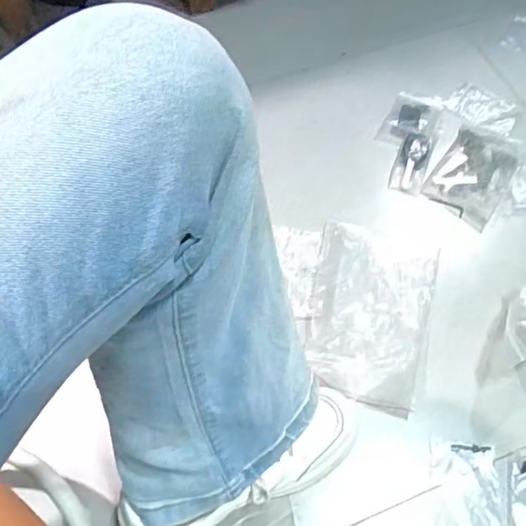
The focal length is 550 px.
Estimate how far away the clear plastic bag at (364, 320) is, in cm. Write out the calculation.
Edges: (387, 241), (357, 401)
True size ≈ 19.2 cm
Apparent size = √((387 - 357)² + (401 - 241)²) = 163 px
Depth = focal length · true size / apparent size = 550 · 19.2 / 163 = 64.8 cm
